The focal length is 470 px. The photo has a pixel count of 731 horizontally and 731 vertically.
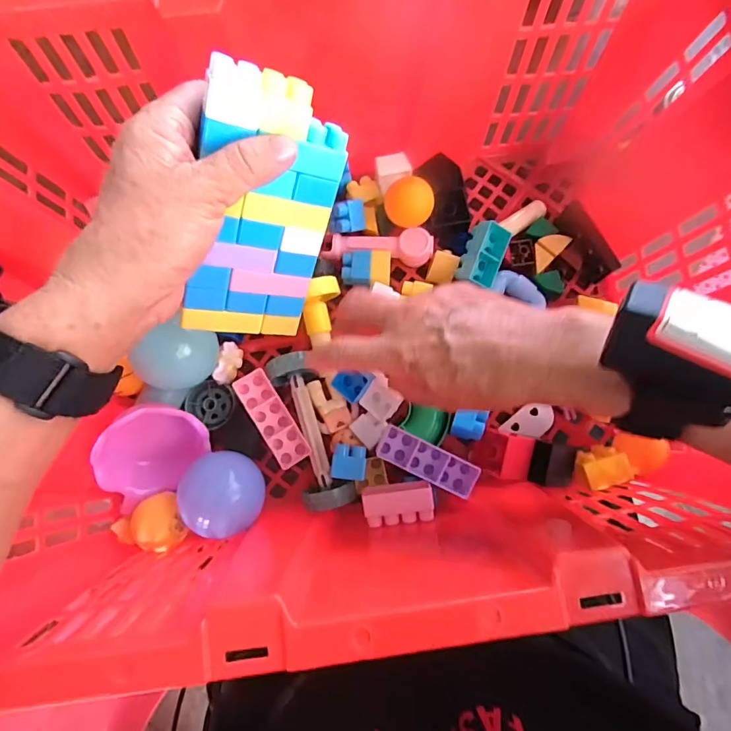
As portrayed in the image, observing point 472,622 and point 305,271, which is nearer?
point 472,622

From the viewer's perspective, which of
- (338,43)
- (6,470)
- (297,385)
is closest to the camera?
(6,470)

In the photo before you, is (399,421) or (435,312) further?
(399,421)

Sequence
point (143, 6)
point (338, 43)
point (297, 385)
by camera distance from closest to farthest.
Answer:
point (143, 6)
point (338, 43)
point (297, 385)

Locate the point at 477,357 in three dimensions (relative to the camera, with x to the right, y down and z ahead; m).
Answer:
(0.058, -0.004, 0.243)

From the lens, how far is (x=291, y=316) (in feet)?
0.98

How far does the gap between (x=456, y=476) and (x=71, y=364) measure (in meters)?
0.25

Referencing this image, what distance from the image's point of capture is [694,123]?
28.5 cm

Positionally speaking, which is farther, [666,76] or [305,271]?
[666,76]

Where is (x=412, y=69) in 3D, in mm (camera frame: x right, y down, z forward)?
(31, -195, 308)

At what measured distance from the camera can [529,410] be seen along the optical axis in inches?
14.21

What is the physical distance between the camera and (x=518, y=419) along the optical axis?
36.4 centimetres

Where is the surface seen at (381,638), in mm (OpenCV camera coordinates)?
(7, 115, 197)

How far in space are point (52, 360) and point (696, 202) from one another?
36.6 centimetres

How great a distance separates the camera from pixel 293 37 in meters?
0.28

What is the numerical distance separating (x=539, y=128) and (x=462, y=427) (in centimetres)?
25.3

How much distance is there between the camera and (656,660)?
15.31 inches

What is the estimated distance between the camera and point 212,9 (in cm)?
25.4

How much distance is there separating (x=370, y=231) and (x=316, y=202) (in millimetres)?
127

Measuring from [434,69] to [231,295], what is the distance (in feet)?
0.66

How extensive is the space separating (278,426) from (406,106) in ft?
0.81

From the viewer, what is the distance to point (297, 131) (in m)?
0.23

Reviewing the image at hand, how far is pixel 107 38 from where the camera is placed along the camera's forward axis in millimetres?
270
